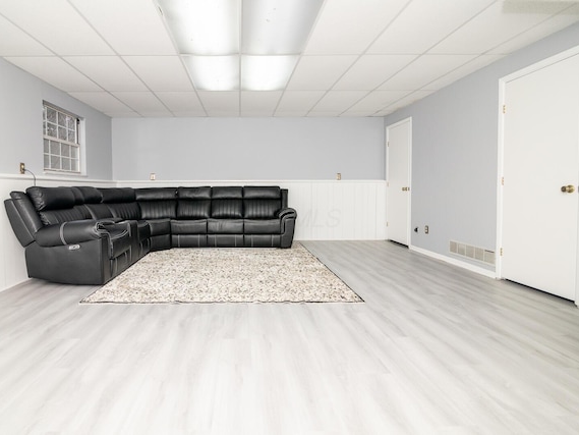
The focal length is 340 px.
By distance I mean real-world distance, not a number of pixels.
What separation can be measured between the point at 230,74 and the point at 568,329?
13.0 feet

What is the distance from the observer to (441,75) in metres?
4.15

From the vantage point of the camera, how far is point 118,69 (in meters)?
3.71

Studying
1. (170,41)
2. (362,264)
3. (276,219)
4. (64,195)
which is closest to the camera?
(170,41)

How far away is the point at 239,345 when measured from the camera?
1975 millimetres

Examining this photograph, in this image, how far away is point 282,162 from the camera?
6.50 m

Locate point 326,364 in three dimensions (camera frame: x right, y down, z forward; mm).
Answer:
(191, 774, 1789)

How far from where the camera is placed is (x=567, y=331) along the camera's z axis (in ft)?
7.47

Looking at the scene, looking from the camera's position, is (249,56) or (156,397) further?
(249,56)

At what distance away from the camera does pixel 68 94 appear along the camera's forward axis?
4.58 metres

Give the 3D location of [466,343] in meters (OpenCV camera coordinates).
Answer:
(1.06, 0.76, 2.07)

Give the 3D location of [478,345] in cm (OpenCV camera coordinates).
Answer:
(112, 76, 204)

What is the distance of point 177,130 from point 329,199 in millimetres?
3164

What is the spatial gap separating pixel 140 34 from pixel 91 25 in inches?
15.1

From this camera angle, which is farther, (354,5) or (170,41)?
(170,41)

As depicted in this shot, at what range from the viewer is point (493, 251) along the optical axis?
376 centimetres

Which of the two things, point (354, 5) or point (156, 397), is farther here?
point (354, 5)

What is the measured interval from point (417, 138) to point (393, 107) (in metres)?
0.77

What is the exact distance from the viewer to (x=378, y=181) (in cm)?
659

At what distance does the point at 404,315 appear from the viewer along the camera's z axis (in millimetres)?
2524

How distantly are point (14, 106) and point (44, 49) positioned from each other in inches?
30.9

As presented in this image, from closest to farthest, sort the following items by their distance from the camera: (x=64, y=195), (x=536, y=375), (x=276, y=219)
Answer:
(x=536, y=375) → (x=64, y=195) → (x=276, y=219)

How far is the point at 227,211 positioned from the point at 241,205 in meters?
0.27
